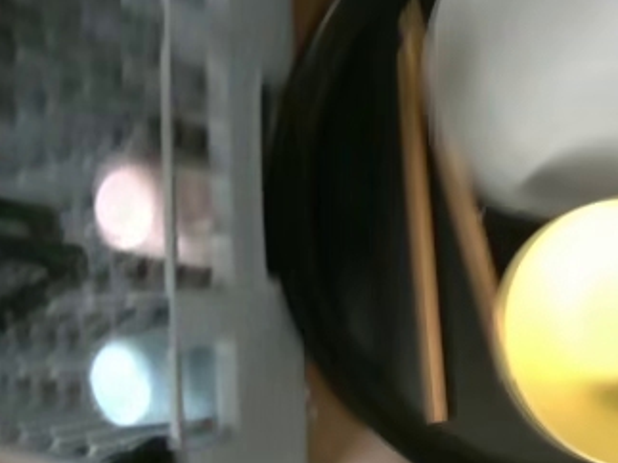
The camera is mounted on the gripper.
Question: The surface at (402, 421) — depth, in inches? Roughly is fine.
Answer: Somewhere near 15 inches.

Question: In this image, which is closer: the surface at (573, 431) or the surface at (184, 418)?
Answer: The nearer one is the surface at (573, 431).

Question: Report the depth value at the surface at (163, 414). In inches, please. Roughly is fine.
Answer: I'd estimate 16 inches.

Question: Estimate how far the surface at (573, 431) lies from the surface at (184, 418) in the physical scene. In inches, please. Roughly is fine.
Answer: It's about 9 inches.

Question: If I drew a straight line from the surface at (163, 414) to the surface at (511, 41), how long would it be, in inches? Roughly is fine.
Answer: About 12 inches apart.

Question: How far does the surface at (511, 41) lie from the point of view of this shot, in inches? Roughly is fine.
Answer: Maybe 14 inches.

